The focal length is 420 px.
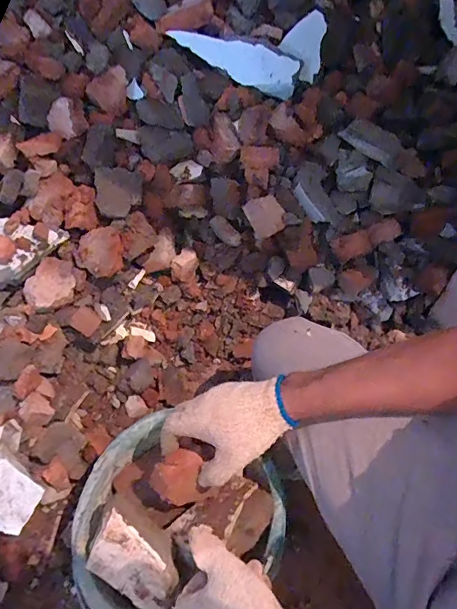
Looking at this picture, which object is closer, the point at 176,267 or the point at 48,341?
the point at 48,341

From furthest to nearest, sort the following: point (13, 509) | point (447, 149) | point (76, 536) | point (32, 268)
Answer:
point (447, 149)
point (32, 268)
point (13, 509)
point (76, 536)

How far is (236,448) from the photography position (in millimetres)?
470

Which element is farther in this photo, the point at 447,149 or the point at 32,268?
the point at 447,149

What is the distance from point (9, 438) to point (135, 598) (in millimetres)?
296

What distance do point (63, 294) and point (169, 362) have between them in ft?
0.783

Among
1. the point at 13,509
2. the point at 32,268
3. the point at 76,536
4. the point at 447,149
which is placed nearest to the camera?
the point at 76,536

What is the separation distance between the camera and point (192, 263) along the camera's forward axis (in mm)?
783

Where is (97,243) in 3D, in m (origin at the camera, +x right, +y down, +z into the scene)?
(-0.215, -0.101, 0.690)

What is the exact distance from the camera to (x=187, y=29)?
73.8cm

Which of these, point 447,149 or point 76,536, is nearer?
point 76,536

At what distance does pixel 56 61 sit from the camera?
71.2 cm

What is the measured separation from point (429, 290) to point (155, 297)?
1.634ft

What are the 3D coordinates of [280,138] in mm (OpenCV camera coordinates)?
(95, -305, 766)

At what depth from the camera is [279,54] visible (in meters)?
0.748

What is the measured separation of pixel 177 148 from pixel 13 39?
32.7 cm

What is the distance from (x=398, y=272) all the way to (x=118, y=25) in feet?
2.194

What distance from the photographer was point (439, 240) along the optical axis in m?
0.746

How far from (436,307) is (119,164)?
0.627 metres

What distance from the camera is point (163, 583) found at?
19.24 inches

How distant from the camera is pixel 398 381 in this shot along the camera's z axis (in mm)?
432

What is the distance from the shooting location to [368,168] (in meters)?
0.753

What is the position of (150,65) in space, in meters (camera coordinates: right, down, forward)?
(-0.137, -0.417, 0.722)
